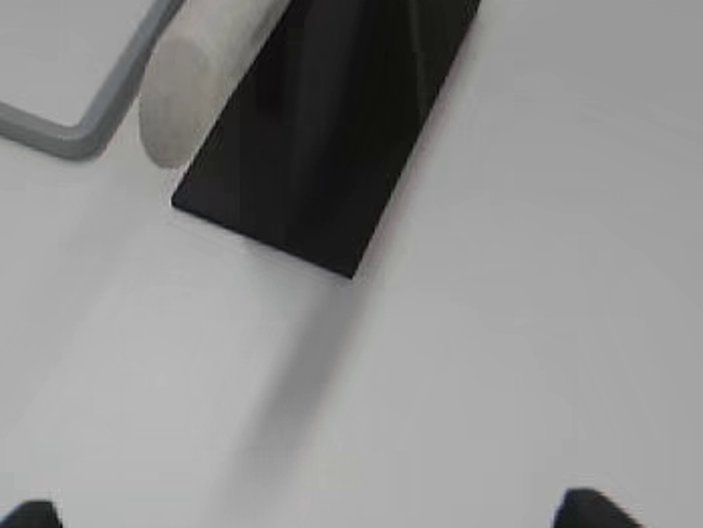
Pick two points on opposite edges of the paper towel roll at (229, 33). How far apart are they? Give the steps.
Physical span ~ 2.1 cm
Endpoints: (184, 5), (259, 52)
Span in the image = sqrt((259 - 184)**2 + (52 - 5)**2) = 89 px
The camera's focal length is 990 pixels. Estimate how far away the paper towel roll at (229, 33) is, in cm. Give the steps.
Depth = focal length * physical span / span in the image = 990 * 2.1 / 89 = 23.4 cm
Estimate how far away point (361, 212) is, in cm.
38.9
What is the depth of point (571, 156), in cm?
41.4
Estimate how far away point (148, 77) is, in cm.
23.7
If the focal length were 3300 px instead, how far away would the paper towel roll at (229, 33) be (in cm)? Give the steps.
Depth = focal length * physical span / span in the image = 3300 * 2.1 / 89 = 77.9 cm
